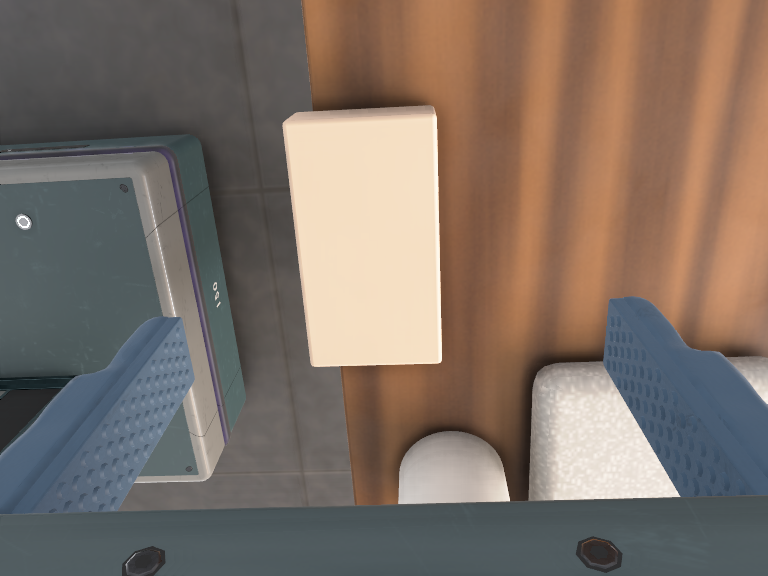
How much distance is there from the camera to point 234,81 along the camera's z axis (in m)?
0.98

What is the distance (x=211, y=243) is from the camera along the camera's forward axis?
101.3 centimetres

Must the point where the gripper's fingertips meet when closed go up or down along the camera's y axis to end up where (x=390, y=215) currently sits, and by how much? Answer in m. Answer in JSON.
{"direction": "up", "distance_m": 0.043}

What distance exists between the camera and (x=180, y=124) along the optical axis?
100.8 centimetres

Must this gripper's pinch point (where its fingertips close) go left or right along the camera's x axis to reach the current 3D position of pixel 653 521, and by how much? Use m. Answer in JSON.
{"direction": "right", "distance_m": 0.028}

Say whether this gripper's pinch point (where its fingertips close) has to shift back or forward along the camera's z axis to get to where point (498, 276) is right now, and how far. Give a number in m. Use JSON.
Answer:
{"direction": "forward", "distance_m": 0.124}

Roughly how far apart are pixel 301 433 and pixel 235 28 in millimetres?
762

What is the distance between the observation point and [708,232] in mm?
274

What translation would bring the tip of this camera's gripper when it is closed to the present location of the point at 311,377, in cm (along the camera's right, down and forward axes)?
(-14.4, 16.0, 102.6)

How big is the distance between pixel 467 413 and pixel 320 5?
20.5 cm

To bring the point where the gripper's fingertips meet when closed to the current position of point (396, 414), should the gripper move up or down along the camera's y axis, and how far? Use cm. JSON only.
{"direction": "down", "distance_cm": 5.2}

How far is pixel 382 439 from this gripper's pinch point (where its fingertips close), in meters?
0.18

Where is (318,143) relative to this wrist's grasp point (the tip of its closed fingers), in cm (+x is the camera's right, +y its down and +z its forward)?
(-2.8, -7.0, 7.5)

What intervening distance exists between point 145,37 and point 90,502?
100.0cm

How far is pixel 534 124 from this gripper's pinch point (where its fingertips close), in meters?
0.14

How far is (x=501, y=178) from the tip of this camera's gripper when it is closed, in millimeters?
132

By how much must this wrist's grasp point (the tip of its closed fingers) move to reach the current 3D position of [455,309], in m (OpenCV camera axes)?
(0.032, -0.004, 0.131)

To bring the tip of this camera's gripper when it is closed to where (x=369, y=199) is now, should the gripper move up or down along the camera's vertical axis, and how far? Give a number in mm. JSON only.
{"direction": "up", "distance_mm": 50}

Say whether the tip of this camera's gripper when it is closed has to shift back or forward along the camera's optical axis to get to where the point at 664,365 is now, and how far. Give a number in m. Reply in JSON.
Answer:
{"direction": "back", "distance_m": 0.039}

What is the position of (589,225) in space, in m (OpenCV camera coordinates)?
(0.093, -0.028, 0.275)
